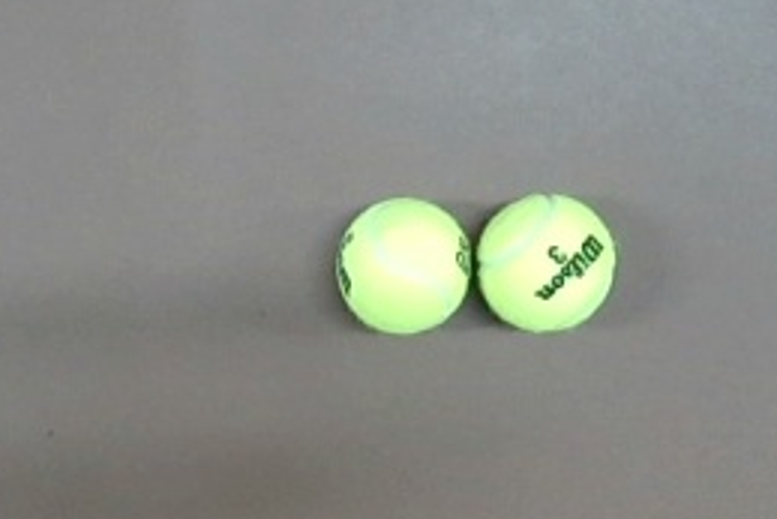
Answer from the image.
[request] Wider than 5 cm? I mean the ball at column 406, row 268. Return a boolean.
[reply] true
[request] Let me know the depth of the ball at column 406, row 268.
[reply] roughly 55.7 cm
